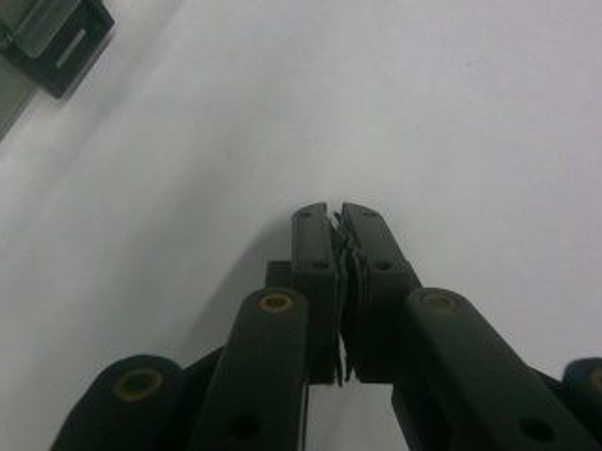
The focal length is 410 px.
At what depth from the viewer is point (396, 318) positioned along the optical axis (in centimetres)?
7.5

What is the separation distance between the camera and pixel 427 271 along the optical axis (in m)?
0.113

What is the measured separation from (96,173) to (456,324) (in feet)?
0.318

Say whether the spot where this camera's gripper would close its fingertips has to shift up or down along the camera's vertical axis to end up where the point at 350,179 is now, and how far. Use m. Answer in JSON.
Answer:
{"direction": "up", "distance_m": 0.021}

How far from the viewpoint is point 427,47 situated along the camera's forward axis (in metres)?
0.123

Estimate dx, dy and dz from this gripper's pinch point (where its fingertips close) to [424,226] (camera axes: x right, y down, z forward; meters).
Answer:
(0.026, -0.007, 0.001)

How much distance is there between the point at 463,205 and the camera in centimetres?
11.6

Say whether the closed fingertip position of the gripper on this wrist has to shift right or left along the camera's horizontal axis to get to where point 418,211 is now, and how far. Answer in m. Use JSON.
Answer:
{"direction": "right", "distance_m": 0.025}

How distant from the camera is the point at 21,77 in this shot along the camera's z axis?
103 millimetres

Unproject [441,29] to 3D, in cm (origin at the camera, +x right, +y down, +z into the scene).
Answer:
(4.3, -6.0, 12.4)

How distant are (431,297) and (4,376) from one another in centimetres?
10.5

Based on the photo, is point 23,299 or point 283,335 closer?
point 283,335

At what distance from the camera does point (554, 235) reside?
0.117 meters

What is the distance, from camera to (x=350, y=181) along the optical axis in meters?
0.115

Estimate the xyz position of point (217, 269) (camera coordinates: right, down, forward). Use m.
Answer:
(-0.022, 0.012, 0.109)

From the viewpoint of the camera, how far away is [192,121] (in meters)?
0.114

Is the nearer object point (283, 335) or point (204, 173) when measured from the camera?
point (283, 335)

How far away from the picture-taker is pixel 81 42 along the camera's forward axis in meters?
0.104

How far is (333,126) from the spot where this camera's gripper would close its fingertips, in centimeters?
3.6

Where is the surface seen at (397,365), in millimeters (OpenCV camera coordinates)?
(18, 26, 76)

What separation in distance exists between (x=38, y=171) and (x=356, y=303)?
0.303 feet

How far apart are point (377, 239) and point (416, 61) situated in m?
0.067

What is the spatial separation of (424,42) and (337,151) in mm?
44

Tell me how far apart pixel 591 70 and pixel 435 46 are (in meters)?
0.049
